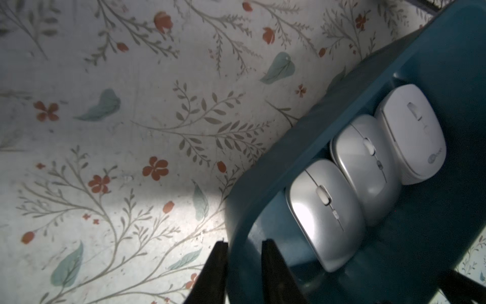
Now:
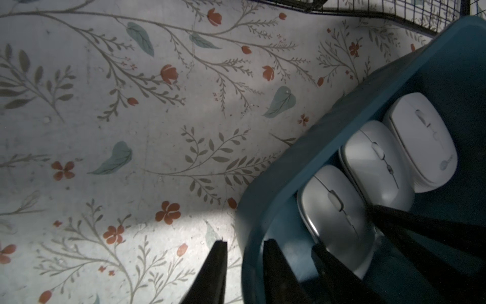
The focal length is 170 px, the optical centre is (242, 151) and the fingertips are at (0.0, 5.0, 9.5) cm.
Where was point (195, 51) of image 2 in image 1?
[192, 0]
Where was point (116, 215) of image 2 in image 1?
[102, 165]
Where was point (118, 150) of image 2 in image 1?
[106, 97]
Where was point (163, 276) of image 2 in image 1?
[148, 230]
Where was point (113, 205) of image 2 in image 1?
[99, 154]
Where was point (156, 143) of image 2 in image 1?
[146, 95]
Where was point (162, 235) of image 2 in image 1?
[149, 190]
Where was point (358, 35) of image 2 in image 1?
[366, 7]
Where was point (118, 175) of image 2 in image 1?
[105, 124]
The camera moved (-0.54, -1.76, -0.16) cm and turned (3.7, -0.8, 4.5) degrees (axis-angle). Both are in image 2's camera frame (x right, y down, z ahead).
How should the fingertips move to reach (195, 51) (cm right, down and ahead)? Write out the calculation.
Match in image 1: (192, 0)
Lens distortion: small, but non-square pixels can throw off triangulation
Estimated depth ~ 12.5 cm
Right of the camera ~ -3.4 cm
Down from the camera ~ -6.9 cm
Offset = (right, down, depth) - fingertips = (-3.4, -6.9, 12.5) - (0.0, 5.0, 9.5) = (-3.4, -11.9, 3.0) cm
Between the fingers? no
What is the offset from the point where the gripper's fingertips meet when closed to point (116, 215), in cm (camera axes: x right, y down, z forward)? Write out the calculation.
Match in image 1: (102, 165)
Lens distortion: small, but non-square pixels can throw off triangulation
Estimated depth ~ 11.5 cm
Right of the camera ~ -8.5 cm
Down from the camera ~ 4.1 cm
Offset = (right, down, depth) - fingertips = (-8.5, 4.1, 11.5) - (0.0, 5.0, 9.5) = (-8.5, -0.9, 2.0) cm
Between the fingers? no
